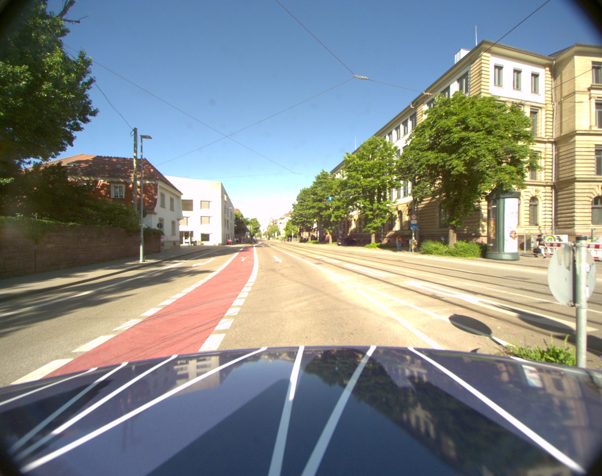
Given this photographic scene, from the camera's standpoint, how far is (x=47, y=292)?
23.9 feet

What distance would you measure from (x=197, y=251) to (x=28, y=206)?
15821 millimetres

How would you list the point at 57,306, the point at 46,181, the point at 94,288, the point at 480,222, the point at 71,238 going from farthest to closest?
the point at 480,222 > the point at 46,181 > the point at 71,238 > the point at 94,288 > the point at 57,306

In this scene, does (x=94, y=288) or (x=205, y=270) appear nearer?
(x=94, y=288)

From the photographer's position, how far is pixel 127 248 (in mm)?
16573

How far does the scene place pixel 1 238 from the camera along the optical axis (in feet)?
27.3

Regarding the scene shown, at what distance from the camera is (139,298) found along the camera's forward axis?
6.52 m

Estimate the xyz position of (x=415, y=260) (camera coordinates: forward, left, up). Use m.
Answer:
(14.61, -7.82, -1.40)

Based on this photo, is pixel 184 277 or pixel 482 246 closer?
pixel 184 277

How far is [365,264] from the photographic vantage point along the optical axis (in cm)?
1241

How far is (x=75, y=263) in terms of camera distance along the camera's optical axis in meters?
11.8

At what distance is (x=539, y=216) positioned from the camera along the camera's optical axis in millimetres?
22030

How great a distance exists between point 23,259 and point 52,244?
1.45m

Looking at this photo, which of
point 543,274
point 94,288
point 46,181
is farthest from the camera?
point 46,181

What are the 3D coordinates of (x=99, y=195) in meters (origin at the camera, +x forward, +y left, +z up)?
(21.64, 20.81, 4.61)

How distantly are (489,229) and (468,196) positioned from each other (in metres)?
2.60

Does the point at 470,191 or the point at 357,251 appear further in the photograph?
the point at 357,251

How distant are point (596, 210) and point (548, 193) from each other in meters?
4.04

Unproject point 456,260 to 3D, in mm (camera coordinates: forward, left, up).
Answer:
(15300, -11200, -1438)

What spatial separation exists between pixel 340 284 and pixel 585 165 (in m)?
30.0

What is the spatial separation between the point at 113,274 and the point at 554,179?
1505 inches

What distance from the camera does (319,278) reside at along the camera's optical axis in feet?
28.6

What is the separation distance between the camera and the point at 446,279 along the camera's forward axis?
8324 millimetres
